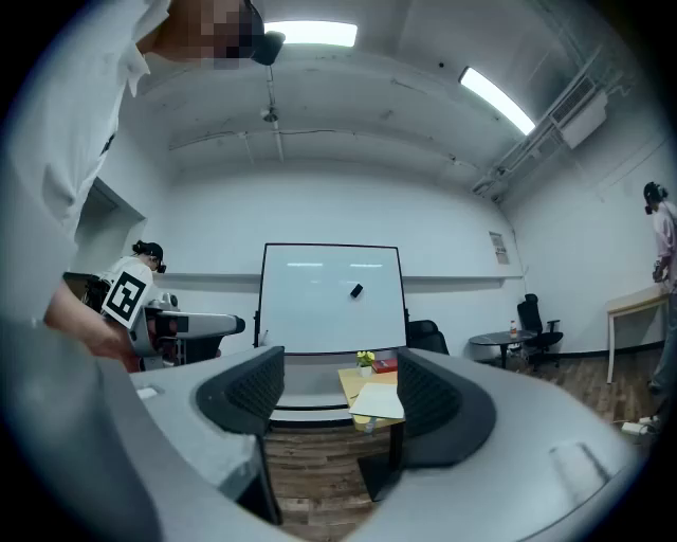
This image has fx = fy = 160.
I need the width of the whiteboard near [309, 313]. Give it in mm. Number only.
1207
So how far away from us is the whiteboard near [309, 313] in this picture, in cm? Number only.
121.9
